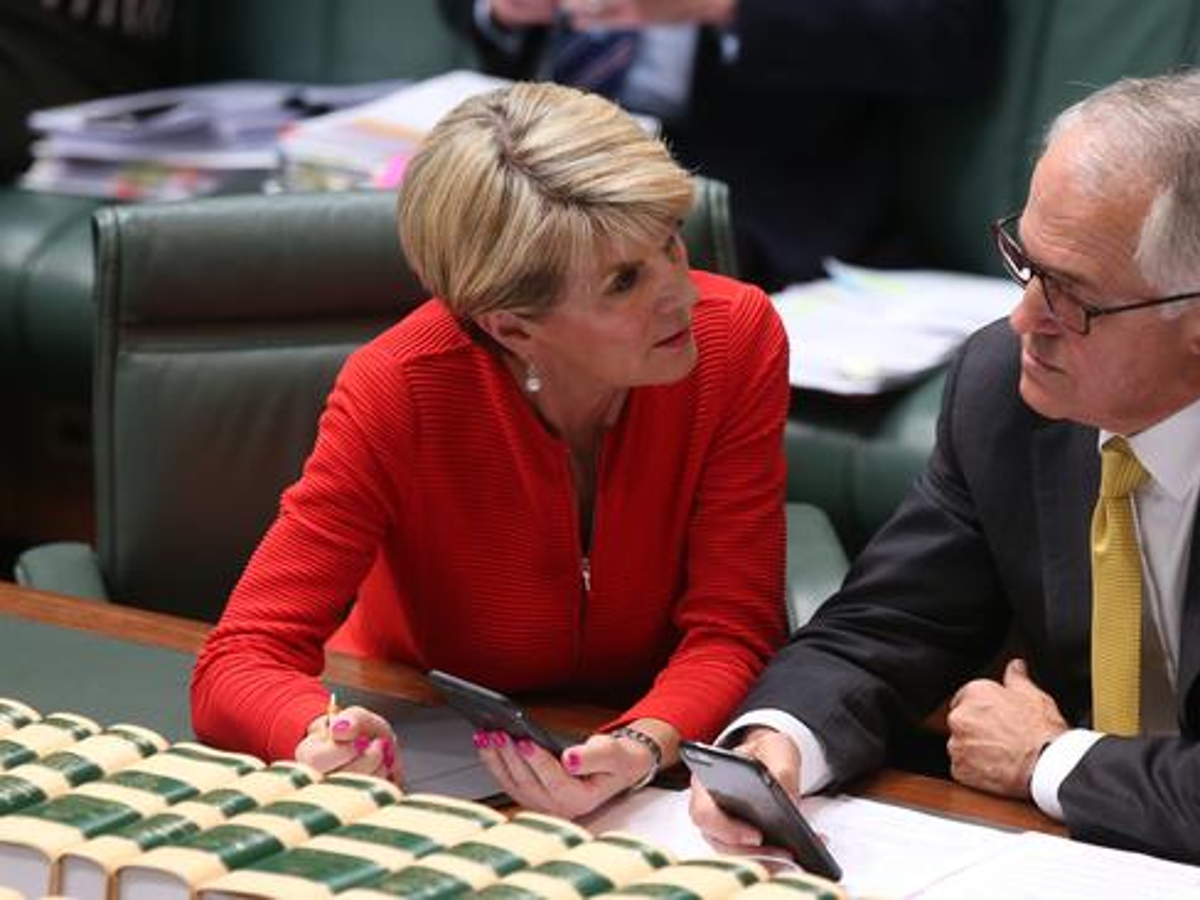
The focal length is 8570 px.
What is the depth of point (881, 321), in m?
7.54
